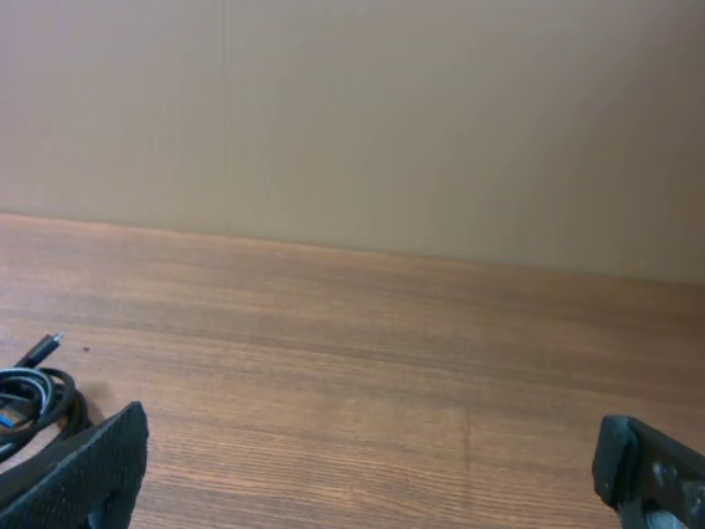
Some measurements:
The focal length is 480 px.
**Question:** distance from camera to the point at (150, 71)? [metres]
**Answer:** Approximately 0.576 m

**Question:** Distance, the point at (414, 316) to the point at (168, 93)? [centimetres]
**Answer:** Approximately 39.9 cm

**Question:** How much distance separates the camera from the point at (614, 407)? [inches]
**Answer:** Approximately 15.0 in

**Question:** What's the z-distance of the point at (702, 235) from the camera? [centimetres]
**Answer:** Approximately 58.7 cm

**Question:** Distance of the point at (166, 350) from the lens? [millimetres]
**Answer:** Approximately 418 mm

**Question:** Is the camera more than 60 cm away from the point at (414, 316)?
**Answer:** No

